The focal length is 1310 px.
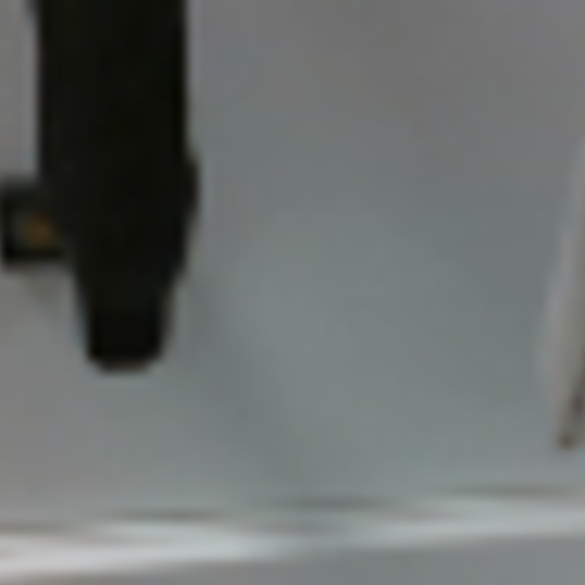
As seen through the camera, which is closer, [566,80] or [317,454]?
[566,80]

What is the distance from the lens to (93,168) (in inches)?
10.32

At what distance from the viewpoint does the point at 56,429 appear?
0.377 metres

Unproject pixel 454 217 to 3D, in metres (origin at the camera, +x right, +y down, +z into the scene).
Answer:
(0.045, -0.021, 0.369)

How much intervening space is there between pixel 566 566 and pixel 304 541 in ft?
0.287

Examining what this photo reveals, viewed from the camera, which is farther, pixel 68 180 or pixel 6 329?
pixel 6 329

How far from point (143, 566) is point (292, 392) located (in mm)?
69

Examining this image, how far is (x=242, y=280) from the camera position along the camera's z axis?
36.6 centimetres

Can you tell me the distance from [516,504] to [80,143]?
0.718ft

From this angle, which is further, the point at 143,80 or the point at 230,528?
the point at 230,528

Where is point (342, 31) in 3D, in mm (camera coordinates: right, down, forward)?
(13, -66, 338)

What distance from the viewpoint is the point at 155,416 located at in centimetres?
38.1

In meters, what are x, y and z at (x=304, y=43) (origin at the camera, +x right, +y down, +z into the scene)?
(0.003, -0.063, 0.338)

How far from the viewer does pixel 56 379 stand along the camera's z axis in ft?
1.213

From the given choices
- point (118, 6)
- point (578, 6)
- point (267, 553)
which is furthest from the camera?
point (267, 553)

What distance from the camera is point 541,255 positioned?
38.1cm

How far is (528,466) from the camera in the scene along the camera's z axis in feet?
1.364

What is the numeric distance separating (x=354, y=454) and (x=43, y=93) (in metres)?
0.180

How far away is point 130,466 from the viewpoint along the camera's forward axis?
1.272ft

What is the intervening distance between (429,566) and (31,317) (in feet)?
0.485

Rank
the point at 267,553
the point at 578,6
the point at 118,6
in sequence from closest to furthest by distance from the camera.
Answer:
the point at 118,6 → the point at 578,6 → the point at 267,553

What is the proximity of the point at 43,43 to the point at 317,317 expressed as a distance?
0.472ft

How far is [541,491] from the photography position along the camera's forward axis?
1.382ft
